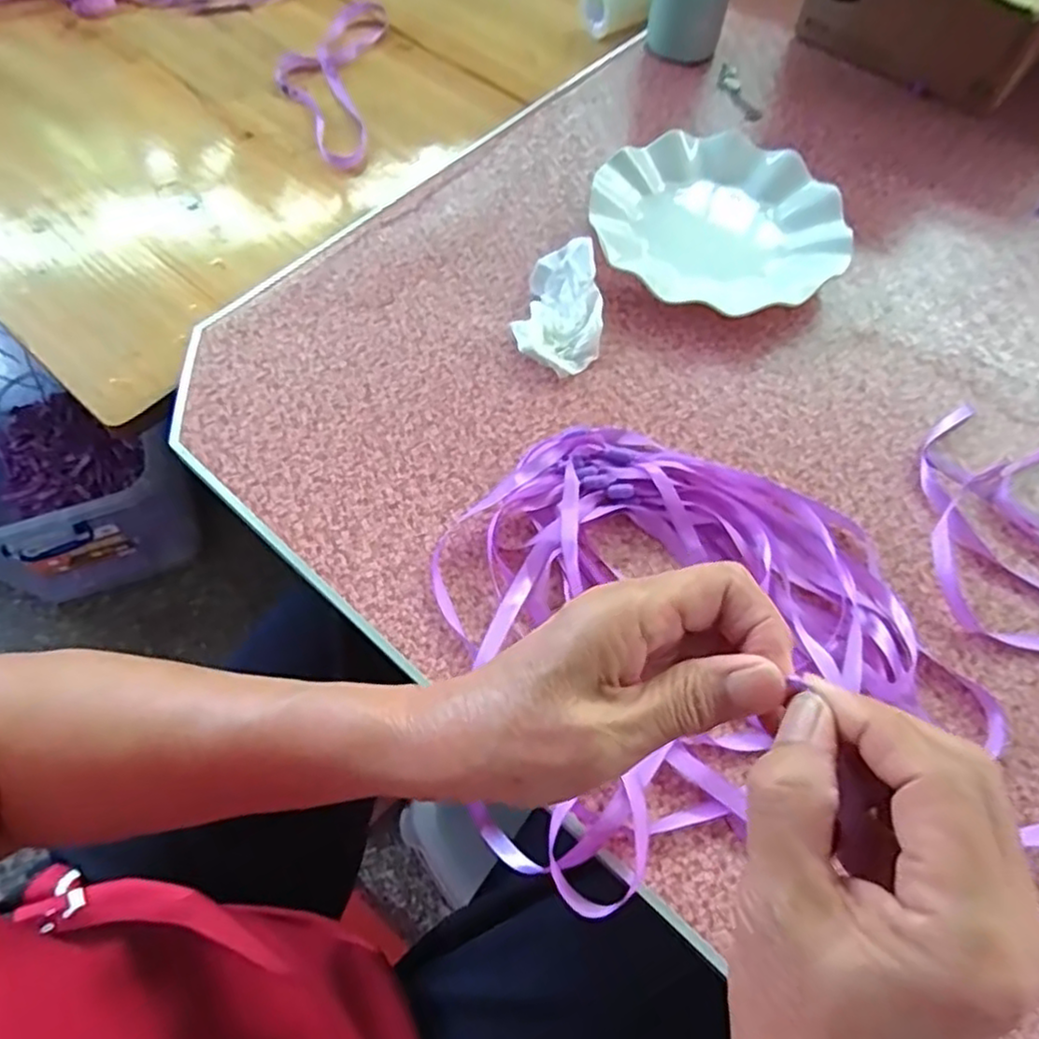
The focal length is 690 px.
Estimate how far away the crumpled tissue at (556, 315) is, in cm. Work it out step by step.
Endpoints: (573, 238), (573, 375)
Physical size ≈ 9.5 cm
Apparent size = 375 - 238 = 137 px
Distance = focal length · physical size / apparent size = 690 · 9.5 / 137 = 47.8 cm
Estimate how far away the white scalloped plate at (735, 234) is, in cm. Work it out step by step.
Endpoints: (589, 222), (847, 224)
Physical size ≈ 19.7 cm
Apparent size = √((847 - 589)² + (224 - 222)²) = 258 px
Distance = focal length · physical size / apparent size = 690 · 19.7 / 258 = 52.7 cm
